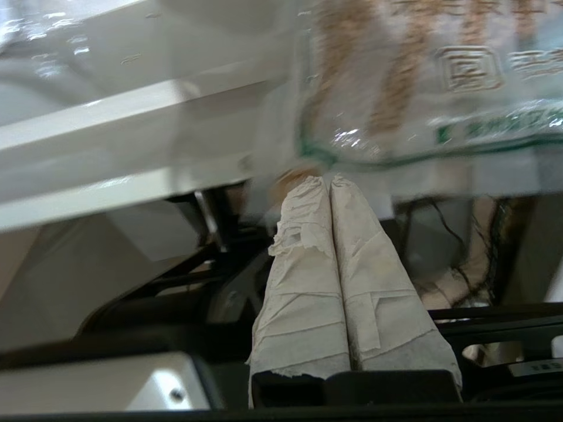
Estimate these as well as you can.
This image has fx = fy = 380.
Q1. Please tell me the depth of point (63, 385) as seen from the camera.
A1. Roughly 0.297 m.

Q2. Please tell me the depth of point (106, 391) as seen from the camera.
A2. Roughly 0.280 m.

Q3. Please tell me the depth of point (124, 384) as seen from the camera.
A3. Roughly 0.280 m.

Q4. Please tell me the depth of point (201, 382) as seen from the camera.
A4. Roughly 0.276 m.

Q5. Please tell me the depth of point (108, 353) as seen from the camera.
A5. Roughly 0.314 m.

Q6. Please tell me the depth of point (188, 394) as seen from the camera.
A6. Roughly 0.275 m.

